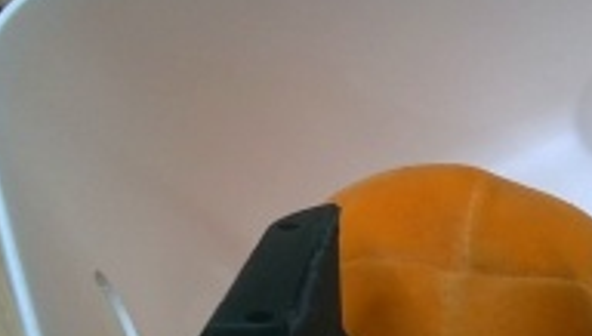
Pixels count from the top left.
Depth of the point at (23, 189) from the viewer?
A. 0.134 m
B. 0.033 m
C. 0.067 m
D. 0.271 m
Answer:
A. 0.134 m
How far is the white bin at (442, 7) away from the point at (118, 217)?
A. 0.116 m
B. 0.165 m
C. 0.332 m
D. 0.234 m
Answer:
A. 0.116 m
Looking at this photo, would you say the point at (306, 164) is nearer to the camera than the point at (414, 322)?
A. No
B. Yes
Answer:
A. No
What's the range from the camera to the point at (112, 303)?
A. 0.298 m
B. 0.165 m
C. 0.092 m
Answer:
B. 0.165 m
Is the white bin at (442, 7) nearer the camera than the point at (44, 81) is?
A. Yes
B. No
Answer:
B. No
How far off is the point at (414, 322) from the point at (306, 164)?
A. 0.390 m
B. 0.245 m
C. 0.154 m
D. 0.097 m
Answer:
C. 0.154 m
